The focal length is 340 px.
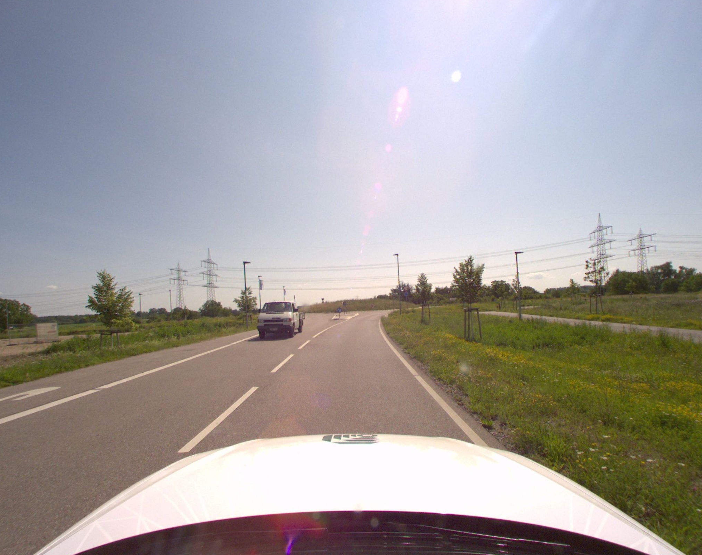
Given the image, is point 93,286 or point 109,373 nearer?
point 109,373

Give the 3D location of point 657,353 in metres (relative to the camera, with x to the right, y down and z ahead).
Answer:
(9.37, 2.31, 10.34)

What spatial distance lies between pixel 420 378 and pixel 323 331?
566 inches

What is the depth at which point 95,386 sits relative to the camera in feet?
22.9

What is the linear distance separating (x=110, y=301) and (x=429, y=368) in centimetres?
1501

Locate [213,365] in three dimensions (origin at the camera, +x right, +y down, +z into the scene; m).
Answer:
(-3.82, 2.42, 9.16)

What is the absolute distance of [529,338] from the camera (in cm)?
1476

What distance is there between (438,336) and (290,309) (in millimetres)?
8341

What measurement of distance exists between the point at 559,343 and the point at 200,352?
14.2m

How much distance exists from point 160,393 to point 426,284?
2705 centimetres

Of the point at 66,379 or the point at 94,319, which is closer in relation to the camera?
the point at 66,379

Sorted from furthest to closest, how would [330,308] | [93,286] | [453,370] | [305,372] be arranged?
[330,308] > [93,286] > [305,372] > [453,370]

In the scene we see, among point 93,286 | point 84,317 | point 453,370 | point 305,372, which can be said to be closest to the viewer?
point 453,370

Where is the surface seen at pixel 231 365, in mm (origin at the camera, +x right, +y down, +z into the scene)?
(-3267, 2390, 9018)

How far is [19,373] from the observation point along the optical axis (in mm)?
8755

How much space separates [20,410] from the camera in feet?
17.1

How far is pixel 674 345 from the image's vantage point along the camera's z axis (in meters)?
11.7

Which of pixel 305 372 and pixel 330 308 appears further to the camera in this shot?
pixel 330 308

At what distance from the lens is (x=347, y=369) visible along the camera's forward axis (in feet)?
25.8

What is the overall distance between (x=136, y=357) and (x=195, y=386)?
7200 millimetres

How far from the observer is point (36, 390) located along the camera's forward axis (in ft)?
22.2

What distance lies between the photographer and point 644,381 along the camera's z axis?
301 inches

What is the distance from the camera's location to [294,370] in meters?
8.00
